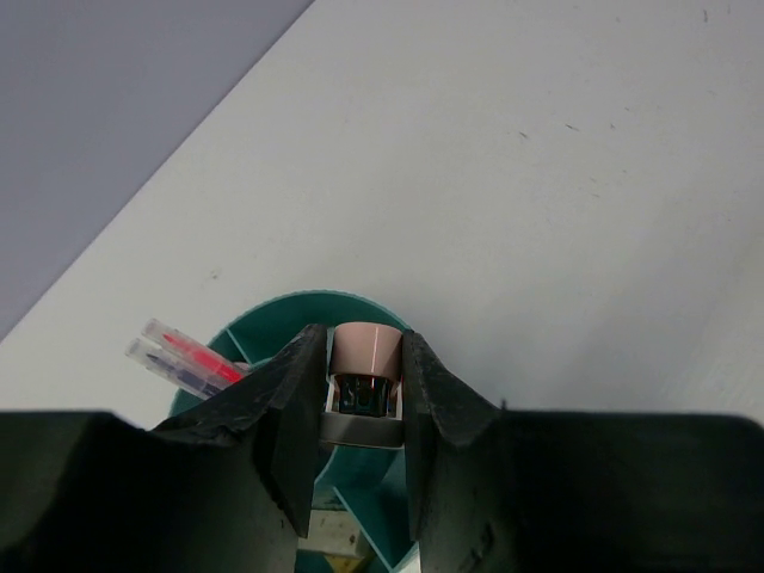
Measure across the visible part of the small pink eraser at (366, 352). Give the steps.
Real size ≈ 1.5 cm
Endpoints: (364, 374), (371, 324)
Size in pixels = √((371 - 364)² + (374 - 324)²) = 50 px
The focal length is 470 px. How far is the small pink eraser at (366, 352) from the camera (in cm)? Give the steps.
Distance from the camera = focal length · real size / size in pixels = 470 · 1.5 / 50 = 14.1 cm
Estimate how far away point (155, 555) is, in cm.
4.6
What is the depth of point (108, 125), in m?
0.408
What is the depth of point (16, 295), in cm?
41.5
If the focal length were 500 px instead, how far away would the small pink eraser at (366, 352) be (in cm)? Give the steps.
Distance from the camera = focal length · real size / size in pixels = 500 · 1.5 / 50 = 15.0 cm
